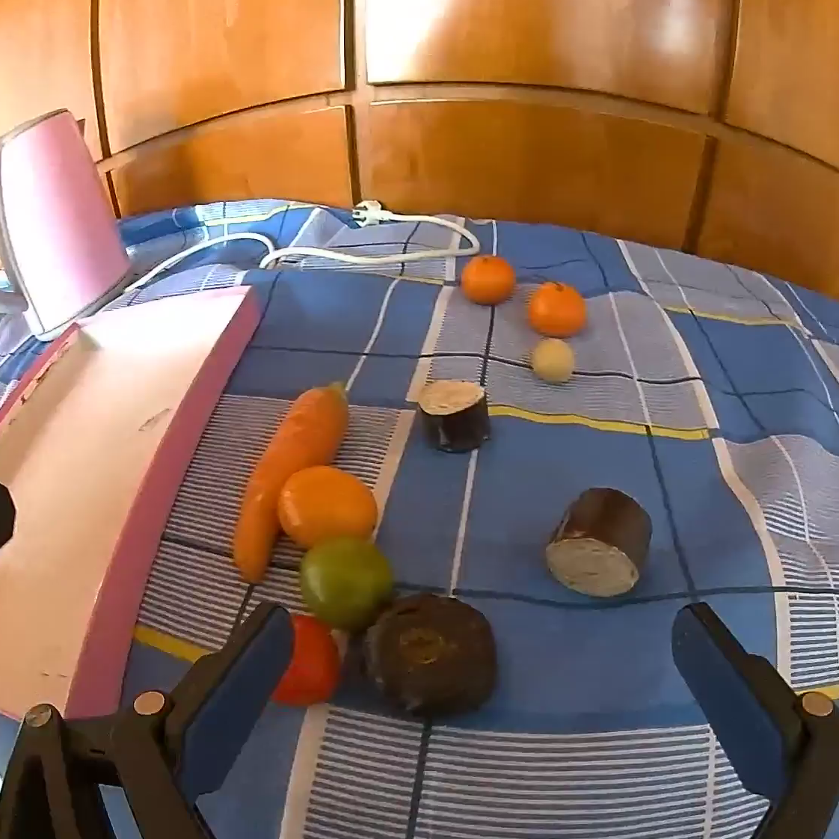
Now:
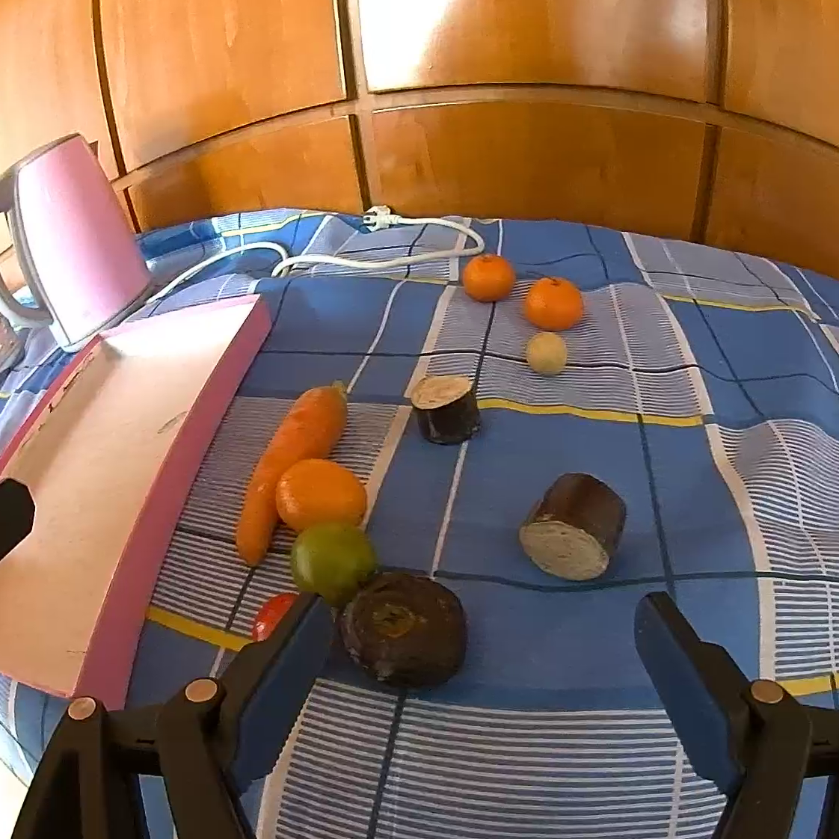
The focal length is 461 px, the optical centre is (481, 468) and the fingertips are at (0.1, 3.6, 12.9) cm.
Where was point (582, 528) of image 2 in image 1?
[614, 546]
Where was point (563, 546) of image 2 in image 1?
[593, 563]
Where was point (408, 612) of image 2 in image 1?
[437, 636]
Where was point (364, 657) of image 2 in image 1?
[391, 686]
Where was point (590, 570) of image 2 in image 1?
[617, 586]
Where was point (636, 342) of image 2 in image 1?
[639, 352]
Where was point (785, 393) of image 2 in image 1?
[784, 408]
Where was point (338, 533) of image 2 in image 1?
[353, 549]
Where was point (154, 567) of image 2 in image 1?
[140, 581]
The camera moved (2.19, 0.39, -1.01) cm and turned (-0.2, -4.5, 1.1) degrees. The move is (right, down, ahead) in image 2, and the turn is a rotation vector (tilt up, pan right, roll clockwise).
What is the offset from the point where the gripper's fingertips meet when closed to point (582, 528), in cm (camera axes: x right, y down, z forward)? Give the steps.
In image 1: (614, 546)
Lens distortion: small
Corrected for the turn = (614, 546) rotated by (0.2, 4.5, -1.1) degrees = (656, 543)
Shift in x = 656 − 582 = 74 px
Pixels from centre = 656 − 481 = 175 px
Depth = (focal length × move right − pixels from centre × move ahead) / shift = (461 × 2.19 − 175 × (-1.01)) / 74 = (1009.59 − (-176.75)) / 74 = 1186.34 / 74 = 16.0 cm
Right of the camera = (x − centre x) × depth / focal length = (582 − 481) × 16.0 / 461 = 3.5 cm
Down from the camera = (y − centre y) × depth / focal length = (528 − 468) × 16.0 / 461 = 2.1 cm
From the fingertips = (right, down, depth) − fingertips = (3.5, 2.1, 16.0) − (0.1, 3.6, 12.9) = (3.4, -1.5, 3.1) cm
Would closing now pinch that exact spot? no
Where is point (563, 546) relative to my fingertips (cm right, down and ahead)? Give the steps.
In image 1: (593, 563)
Lens distortion: small
Corrected for the turn = (593, 563) rotated by (0.2, 4.5, -1.1) degrees = (634, 561)
Shift in x = 634 − 563 = 71 px
Pixels from centre = 634 − 481 = 153 px
Depth = (focal length × move right − pixels from centre × move ahead) / shift = (461 × 2.19 − 153 × (-1.01)) / 71 = (1009.59 − (-154.53)) / 71 = 1164.12 / 71 = 16.4 cm
Right of the camera = (x − centre x) × depth / focal length = (563 − 481) × 16.4 / 461 = 2.9 cm
Down from the camera = (y − centre y) × depth / focal length = (546 − 468) × 16.4 / 461 = 2.8 cm
From the fingertips = (right, down, depth) − fingertips = (2.9, 2.8, 16.4) − (0.1, 3.6, 12.9) = (2.8, -0.8, 3.5) cm
Would closing now pinch that exact spot? no
